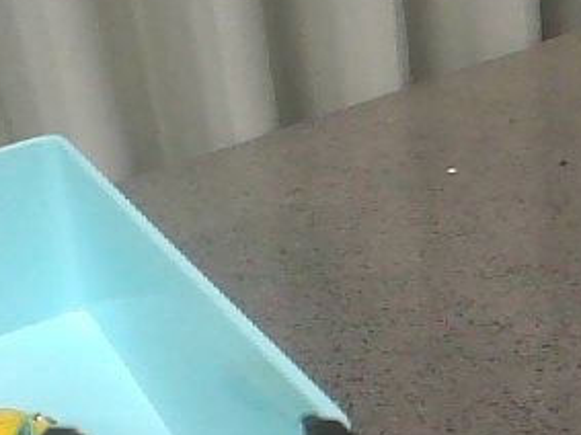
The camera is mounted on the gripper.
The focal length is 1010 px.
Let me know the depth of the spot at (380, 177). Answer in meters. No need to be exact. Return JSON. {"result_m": 0.66}
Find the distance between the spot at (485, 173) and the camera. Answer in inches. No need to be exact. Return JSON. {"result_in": 25}
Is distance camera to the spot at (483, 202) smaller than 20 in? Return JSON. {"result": false}
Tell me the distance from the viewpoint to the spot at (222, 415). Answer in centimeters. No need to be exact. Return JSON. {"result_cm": 34}
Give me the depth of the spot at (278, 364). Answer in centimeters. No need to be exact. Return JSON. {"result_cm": 28}
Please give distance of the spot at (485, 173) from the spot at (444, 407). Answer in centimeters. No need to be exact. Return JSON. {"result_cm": 24}
